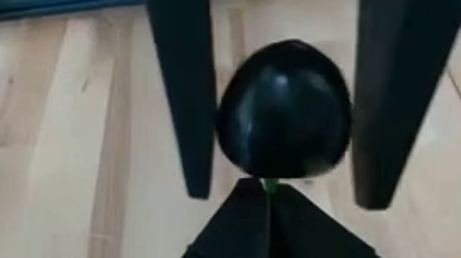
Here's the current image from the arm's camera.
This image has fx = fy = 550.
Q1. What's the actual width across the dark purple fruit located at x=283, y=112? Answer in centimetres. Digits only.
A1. 2.3

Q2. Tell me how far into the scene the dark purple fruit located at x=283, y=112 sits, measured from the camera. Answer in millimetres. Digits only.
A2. 94

